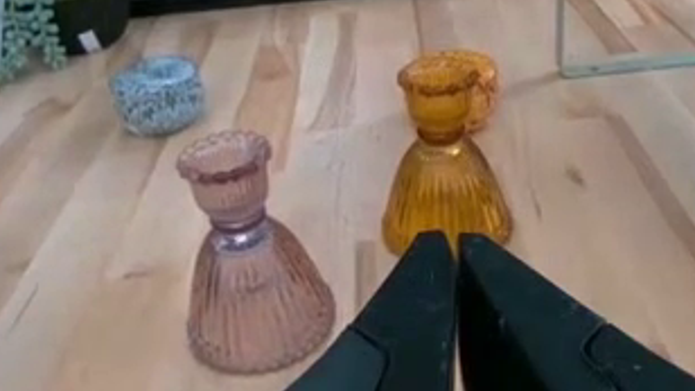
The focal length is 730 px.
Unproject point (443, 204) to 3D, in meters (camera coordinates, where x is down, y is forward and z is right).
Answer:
(0.004, 0.368, 0.049)

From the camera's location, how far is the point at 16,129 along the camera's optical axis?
56.4 cm

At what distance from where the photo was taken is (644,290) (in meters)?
0.338

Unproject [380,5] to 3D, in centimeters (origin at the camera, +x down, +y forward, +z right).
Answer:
(-18.8, 71.7, 3.3)

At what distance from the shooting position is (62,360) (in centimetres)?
35.1

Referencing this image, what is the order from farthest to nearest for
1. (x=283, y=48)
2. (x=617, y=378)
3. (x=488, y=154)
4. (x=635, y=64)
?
(x=283, y=48), (x=635, y=64), (x=488, y=154), (x=617, y=378)

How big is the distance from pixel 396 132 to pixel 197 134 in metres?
0.142

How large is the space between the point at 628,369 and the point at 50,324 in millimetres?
354

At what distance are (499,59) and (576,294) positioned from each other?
0.278 metres

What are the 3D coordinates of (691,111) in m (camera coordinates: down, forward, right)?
(-0.055, 0.467, 0.228)

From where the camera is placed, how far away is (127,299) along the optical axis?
1.248 feet

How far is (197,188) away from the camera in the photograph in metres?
0.300

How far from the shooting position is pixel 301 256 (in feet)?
1.116

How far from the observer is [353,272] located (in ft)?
1.236

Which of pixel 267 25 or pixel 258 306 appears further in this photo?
pixel 267 25

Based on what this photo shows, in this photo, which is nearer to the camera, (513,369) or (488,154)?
(513,369)

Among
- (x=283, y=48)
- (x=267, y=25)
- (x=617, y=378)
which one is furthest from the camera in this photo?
(x=267, y=25)

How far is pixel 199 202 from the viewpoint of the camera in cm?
30.6

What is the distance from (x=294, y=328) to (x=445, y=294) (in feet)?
0.825

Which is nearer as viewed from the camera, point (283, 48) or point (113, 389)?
point (113, 389)

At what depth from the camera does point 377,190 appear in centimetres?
43.5

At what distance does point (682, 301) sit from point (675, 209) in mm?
74
